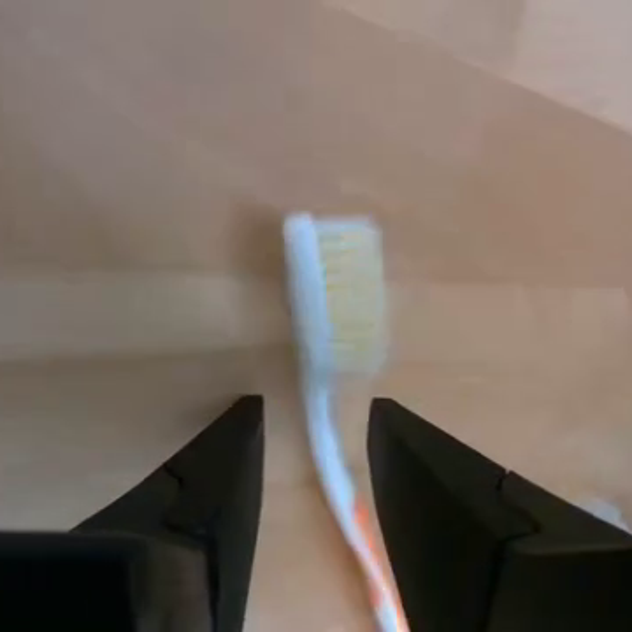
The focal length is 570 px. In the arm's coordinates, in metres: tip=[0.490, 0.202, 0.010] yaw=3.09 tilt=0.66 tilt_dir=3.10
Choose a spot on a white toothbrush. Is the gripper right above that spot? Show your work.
White toothbrush: at (330, 301)
Spot straight below the gripper: (284, 403)
Error right in the picture ≈ 0.012 m
Error up in the picture ≈ 0.020 m
Picture right, in the arm's axes = (cos(yaw), sin(yaw)) = (cos(3.09), sin(3.09)) = (-0.999, 0.052)
Picture up, in the arm's axes = (-sin(yaw), cos(yaw)) = (-0.052, -0.999)
Move = error right × picture right + error up × picture up = 0.012 × (-0.999, 0.052) + 0.020 × (-0.052, -0.999) = (-0.013, -0.019) m
New position = tip + move = (0.490, 0.202) + (-0.013, -0.019) = (0.477, 0.183) m
Distance to move = √((-0.013)² + (-0.019)²) = 0.023 m
Lined up (within 0.02 m)? 0.023 ≥ 0.02, so no
